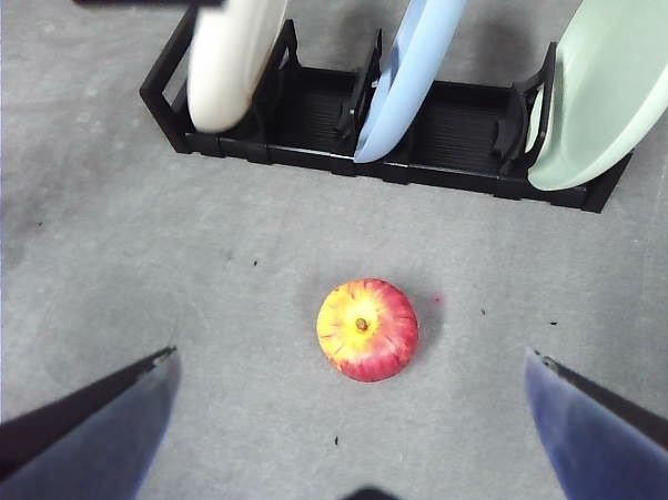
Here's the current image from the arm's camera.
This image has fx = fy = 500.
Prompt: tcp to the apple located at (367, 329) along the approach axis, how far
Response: Approx. 18.2 cm.

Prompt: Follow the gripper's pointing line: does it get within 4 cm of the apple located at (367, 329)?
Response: Nope.

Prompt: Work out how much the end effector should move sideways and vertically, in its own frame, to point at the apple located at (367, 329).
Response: Right 0.3 cm and down 9.0 cm.

